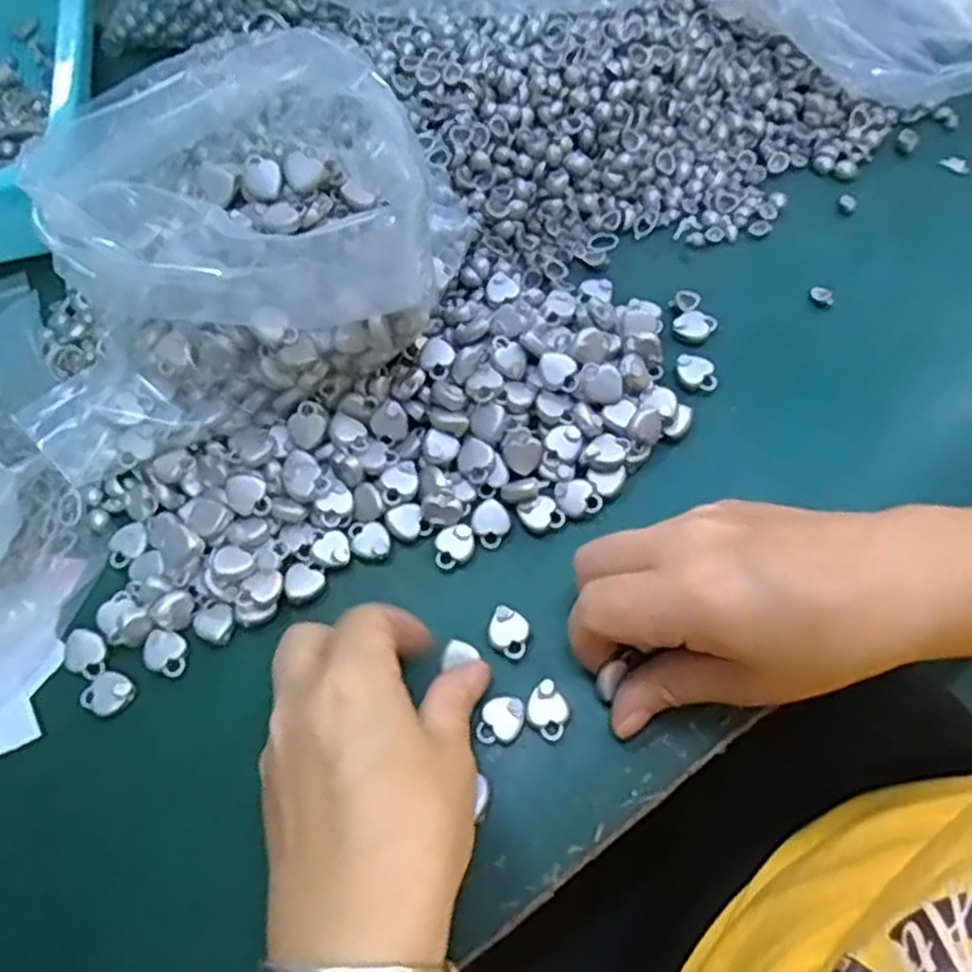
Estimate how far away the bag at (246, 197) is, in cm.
34.5
